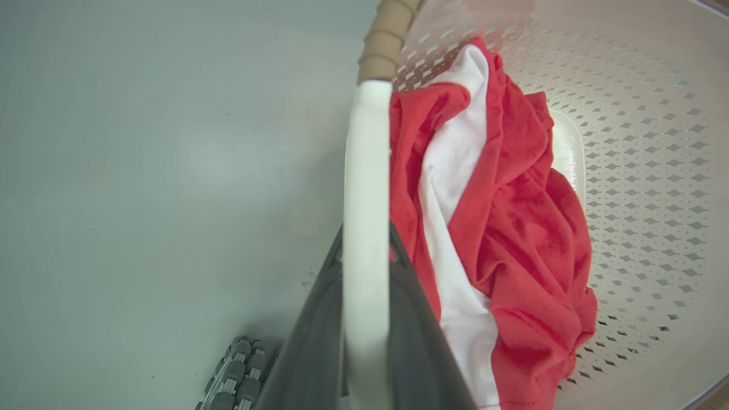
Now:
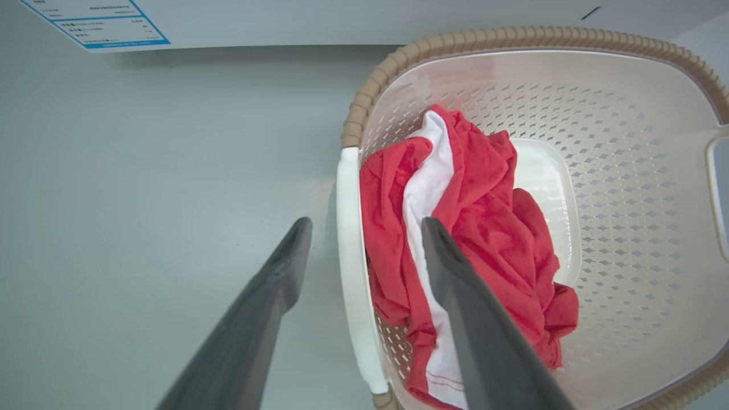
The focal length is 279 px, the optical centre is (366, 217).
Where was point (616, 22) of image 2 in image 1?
out of view
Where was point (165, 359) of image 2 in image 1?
[142, 152]
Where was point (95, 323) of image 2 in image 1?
[81, 120]
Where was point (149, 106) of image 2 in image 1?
out of view
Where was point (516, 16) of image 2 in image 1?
out of view
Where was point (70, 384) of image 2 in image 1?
[61, 168]
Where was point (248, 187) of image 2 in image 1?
[207, 20]
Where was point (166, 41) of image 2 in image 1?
out of view
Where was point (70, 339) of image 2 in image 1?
[59, 132]
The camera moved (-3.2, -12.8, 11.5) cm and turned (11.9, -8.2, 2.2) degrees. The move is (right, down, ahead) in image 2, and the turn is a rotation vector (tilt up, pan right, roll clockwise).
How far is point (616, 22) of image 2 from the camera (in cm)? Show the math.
Match in image 1: out of view, so can't triangulate
Depth ≈ 25.6 cm
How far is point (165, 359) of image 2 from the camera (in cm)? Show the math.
Match in image 1: (142, 152)
Lens distortion: too large to triangulate
Depth ≈ 25.0 cm
